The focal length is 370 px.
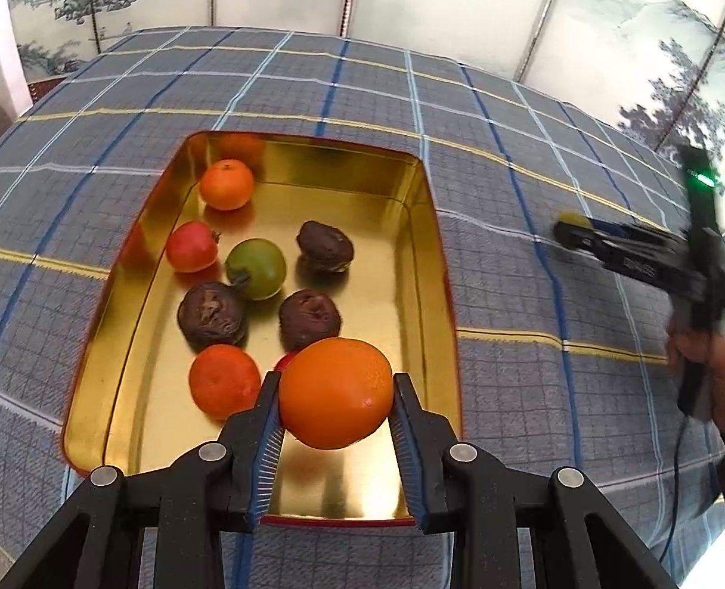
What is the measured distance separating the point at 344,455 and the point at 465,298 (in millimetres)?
136

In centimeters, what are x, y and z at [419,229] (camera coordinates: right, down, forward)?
(3.9, -4.4, 24.8)

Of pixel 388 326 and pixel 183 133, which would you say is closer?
pixel 388 326

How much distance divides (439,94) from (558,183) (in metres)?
0.20

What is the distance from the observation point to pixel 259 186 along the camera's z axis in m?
0.27

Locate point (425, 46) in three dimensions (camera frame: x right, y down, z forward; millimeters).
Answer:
(178, -649, 795)

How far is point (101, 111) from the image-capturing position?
311mm

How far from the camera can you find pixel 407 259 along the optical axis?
25.8 centimetres

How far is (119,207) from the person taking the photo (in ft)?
0.79

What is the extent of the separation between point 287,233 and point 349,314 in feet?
0.25

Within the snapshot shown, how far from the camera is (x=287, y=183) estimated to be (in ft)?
0.91

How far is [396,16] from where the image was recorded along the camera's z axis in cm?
73.2

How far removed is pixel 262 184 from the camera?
275mm

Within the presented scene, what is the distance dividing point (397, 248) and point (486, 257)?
0.07 meters

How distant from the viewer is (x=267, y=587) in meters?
0.13

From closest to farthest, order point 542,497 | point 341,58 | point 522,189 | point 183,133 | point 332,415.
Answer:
point 542,497, point 332,415, point 183,133, point 522,189, point 341,58

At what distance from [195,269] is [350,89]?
0.32m

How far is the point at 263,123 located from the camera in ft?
1.08

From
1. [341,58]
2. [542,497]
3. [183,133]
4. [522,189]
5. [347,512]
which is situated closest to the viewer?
[542,497]

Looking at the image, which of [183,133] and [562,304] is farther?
[183,133]

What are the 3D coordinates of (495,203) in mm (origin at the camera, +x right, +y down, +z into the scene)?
(126, -84, 323)

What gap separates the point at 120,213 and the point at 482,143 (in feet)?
1.24

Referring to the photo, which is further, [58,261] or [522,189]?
[522,189]
